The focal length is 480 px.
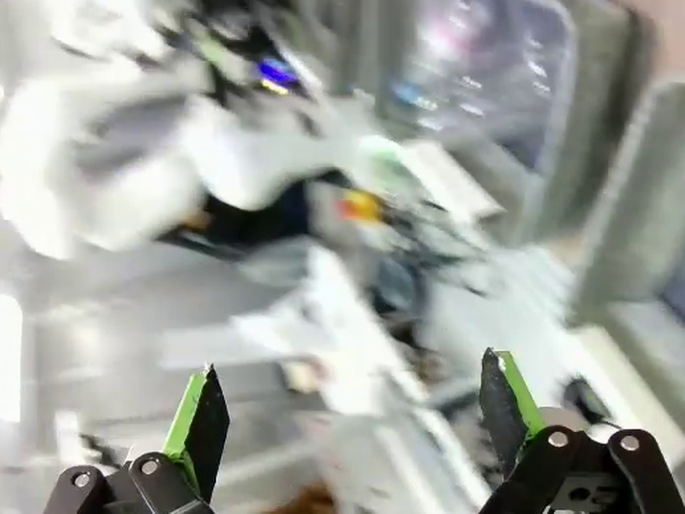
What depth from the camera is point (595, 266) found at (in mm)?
293

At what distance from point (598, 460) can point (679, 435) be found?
0.23 meters

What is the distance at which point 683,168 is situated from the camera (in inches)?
9.98

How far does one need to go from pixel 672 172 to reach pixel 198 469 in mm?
307

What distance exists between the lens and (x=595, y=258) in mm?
288

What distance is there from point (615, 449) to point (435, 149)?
0.45 meters

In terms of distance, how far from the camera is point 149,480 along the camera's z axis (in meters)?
0.09

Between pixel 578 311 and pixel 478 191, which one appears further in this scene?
pixel 478 191

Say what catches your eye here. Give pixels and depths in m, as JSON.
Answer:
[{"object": "basket", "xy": [635, 199], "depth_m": 0.267}]

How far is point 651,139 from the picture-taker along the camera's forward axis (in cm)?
23.3

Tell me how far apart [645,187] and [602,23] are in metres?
0.11

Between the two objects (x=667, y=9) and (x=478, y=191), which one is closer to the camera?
(x=667, y=9)

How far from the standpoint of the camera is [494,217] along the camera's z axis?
1.392 feet

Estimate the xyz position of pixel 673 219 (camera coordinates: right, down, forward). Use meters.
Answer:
(0.228, -0.027, 0.278)

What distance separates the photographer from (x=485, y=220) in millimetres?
422

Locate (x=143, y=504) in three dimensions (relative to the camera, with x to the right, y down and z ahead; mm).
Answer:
(-42, 53, 88)

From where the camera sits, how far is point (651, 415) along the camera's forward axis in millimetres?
254
